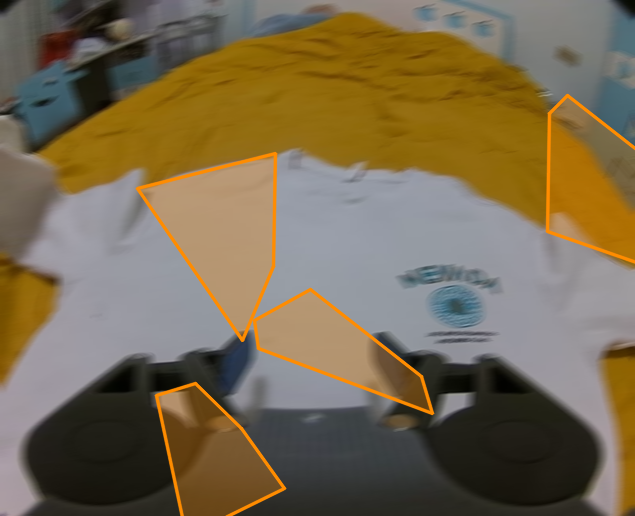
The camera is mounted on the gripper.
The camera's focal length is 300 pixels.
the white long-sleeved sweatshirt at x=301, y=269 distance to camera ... 9.8 inches.
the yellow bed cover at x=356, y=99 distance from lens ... 22.8 inches.
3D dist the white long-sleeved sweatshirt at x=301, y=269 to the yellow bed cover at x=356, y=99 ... 20.2 inches.
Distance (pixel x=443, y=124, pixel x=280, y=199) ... 15.4 inches.
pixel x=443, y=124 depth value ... 19.0 inches.
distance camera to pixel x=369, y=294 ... 9.2 inches.
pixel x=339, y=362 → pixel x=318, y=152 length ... 12.0 inches.
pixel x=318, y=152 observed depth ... 15.6 inches.
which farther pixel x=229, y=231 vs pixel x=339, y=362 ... Pixel x=229, y=231.
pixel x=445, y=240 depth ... 10.8 inches.
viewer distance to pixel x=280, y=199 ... 12.4 inches.
